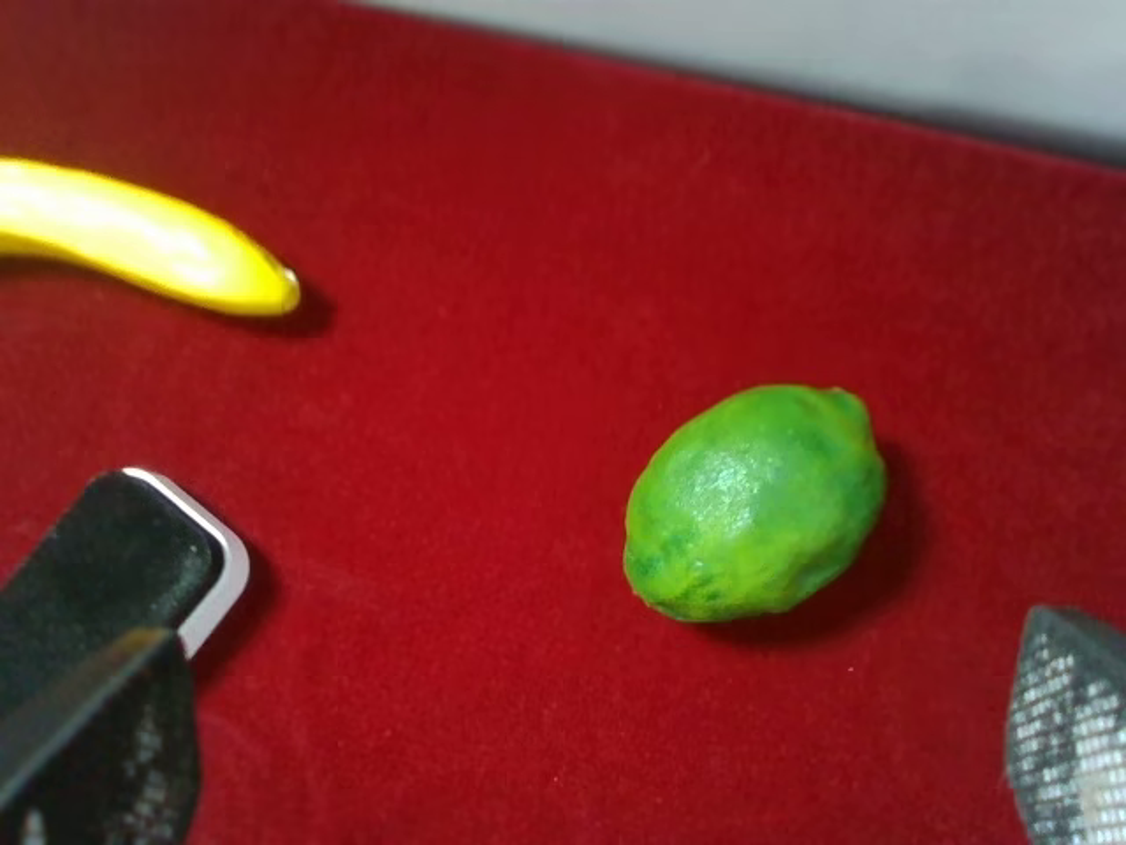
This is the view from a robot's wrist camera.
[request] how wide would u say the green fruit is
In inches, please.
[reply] roughly 2.9 inches
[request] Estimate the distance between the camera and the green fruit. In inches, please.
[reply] roughly 12.0 inches
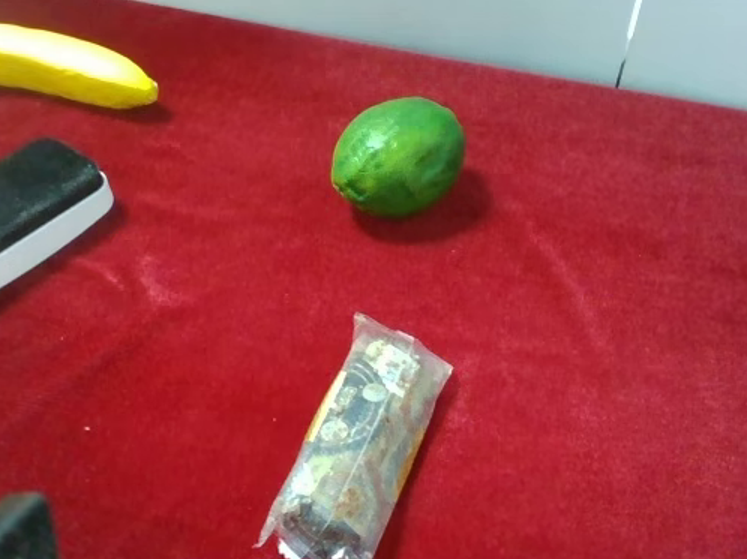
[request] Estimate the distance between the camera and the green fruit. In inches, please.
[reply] roughly 20.1 inches
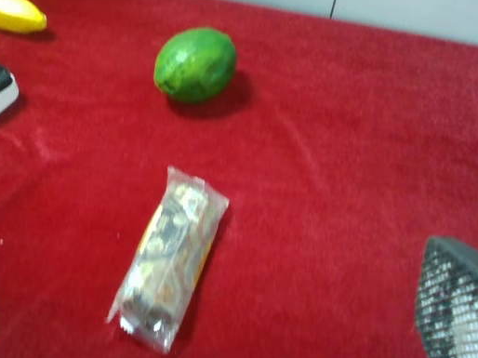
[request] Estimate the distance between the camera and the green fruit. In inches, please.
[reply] roughly 20.1 inches
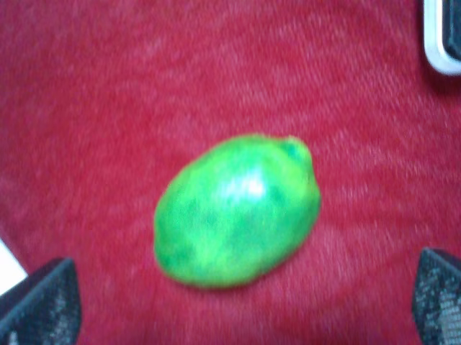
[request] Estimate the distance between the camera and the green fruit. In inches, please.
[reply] roughly 7.0 inches
